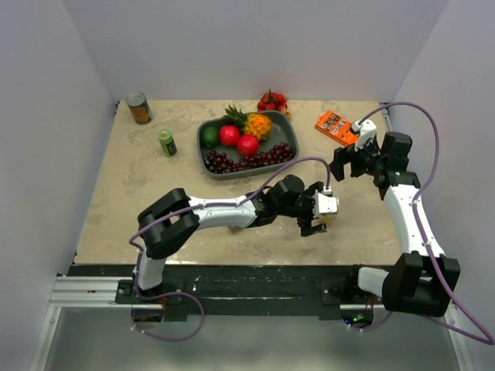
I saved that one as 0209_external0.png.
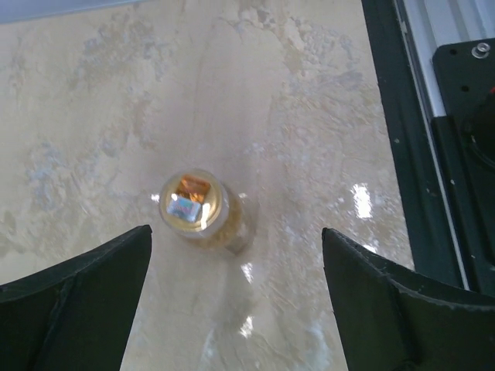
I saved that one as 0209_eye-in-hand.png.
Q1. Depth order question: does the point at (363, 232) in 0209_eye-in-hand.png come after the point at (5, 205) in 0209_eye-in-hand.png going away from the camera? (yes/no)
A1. no

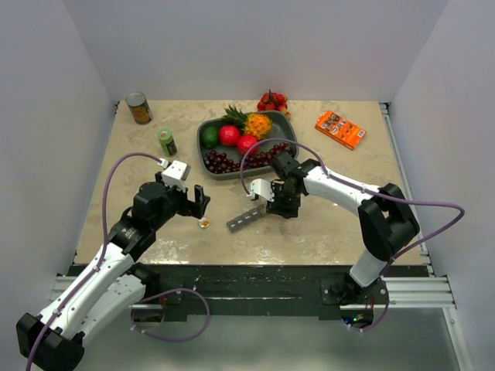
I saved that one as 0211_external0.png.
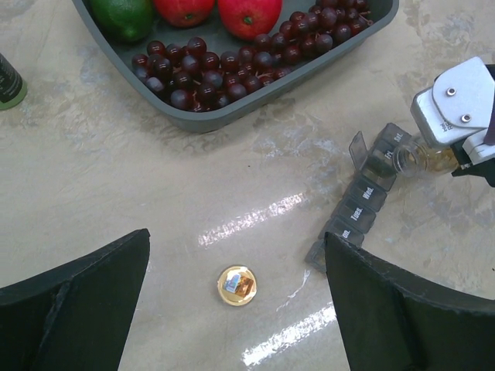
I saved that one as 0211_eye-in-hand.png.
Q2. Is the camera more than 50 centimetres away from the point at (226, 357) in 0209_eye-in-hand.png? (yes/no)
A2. no

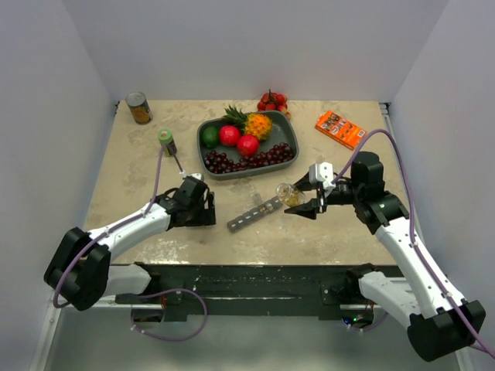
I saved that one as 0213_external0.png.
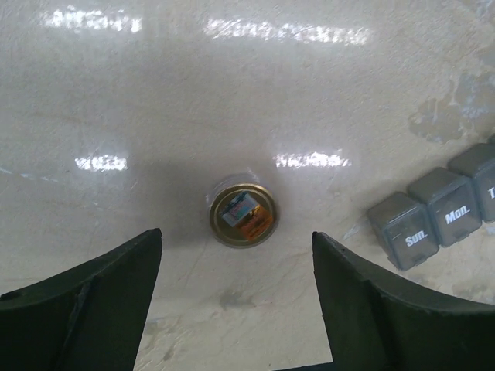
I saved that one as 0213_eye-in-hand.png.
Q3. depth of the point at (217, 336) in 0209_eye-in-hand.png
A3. The depth is 23.6 centimetres.

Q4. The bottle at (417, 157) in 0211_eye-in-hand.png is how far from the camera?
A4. Its depth is about 29.1 centimetres.

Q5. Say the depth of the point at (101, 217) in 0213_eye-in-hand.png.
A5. Looks like 15.9 centimetres.

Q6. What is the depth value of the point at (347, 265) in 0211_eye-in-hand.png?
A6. Roughly 11.4 centimetres from the viewpoint.

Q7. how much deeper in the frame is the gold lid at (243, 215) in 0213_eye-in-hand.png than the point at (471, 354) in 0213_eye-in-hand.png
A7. Depth difference is 10.9 centimetres.

